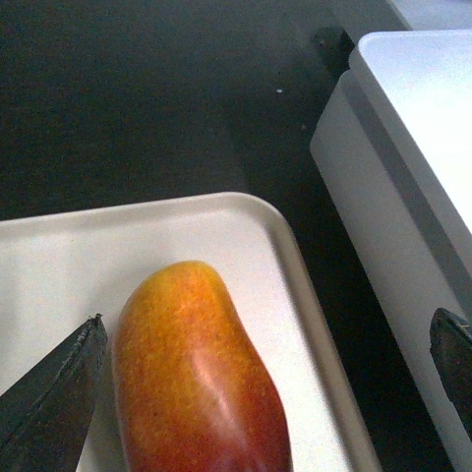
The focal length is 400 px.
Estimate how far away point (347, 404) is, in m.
0.191
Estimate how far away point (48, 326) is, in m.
0.197
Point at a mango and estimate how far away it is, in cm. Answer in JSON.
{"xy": [200, 405], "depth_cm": 13.4}
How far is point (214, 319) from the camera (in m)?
0.156
